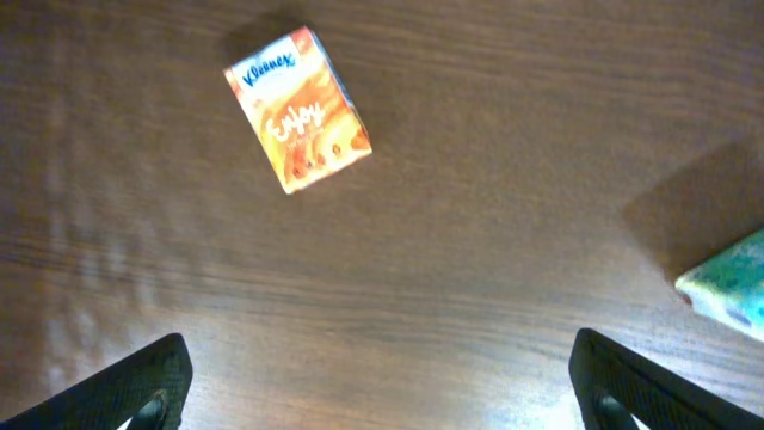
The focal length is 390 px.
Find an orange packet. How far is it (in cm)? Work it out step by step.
Location: (284, 83)
Endpoints: (266, 47), (331, 172)
Span in pixels = √((331 − 266)² + (172 − 47)²) = 141 px
Physical span ≈ 7.4 cm
Depth = focal length × physical span ÷ span in pixels = 390 × 7.4 ÷ 141 = 20.5 cm
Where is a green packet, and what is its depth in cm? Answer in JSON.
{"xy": [722, 286], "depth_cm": 20.3}
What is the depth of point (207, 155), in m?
0.243
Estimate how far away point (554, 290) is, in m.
0.241
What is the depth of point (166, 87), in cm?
23.8
